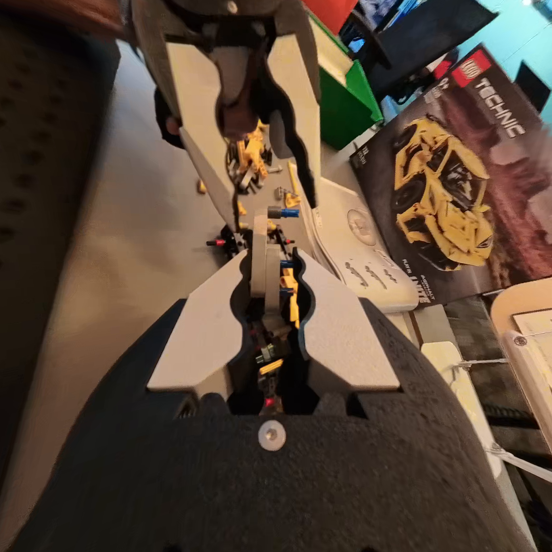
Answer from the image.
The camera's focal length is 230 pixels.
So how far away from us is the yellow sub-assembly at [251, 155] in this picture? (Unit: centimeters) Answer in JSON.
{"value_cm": 30.4}
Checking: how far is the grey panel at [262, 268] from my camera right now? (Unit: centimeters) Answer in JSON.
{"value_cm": 12.7}
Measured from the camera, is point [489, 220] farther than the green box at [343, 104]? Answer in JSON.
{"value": false}
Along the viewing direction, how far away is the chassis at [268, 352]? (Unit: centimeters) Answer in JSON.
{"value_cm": 22.5}
